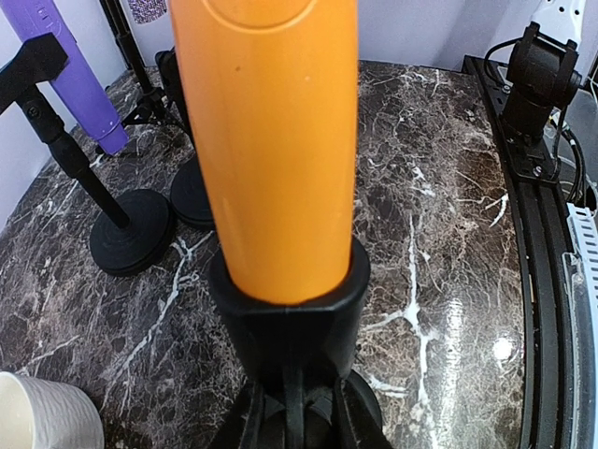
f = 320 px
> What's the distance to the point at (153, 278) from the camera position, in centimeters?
29.8 centimeters
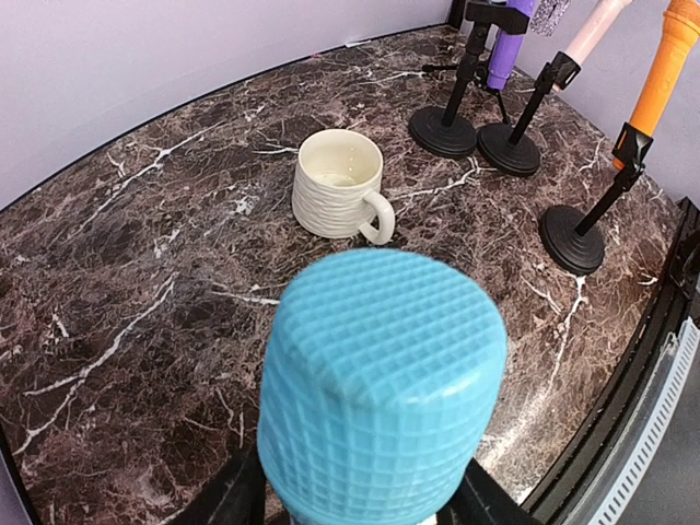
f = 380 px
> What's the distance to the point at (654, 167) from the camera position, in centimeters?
61.8 centimeters
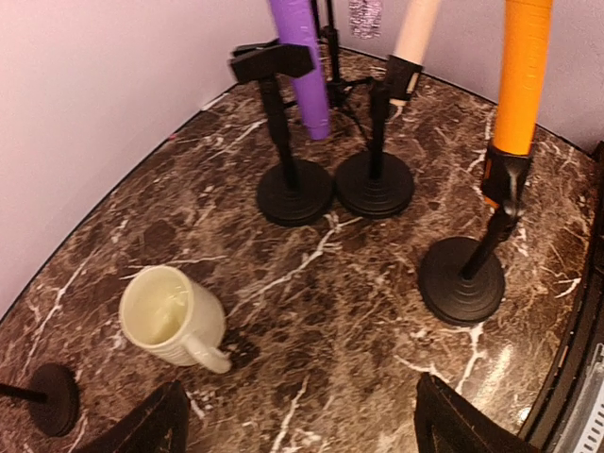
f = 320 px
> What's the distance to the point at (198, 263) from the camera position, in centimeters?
42.1 centimeters
